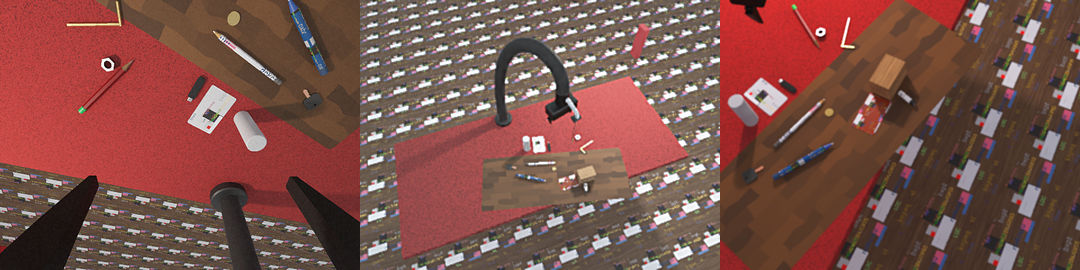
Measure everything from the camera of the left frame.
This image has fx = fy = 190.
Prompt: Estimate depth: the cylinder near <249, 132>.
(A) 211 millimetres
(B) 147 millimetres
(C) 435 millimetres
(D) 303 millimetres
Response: (D)

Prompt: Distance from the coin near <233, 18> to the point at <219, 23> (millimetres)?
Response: 20 millimetres.

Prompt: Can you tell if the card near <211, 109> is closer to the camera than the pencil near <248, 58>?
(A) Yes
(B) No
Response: (B)

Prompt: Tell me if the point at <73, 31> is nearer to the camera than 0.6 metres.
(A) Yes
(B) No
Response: (A)

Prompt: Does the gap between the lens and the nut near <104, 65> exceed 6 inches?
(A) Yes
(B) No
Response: (A)

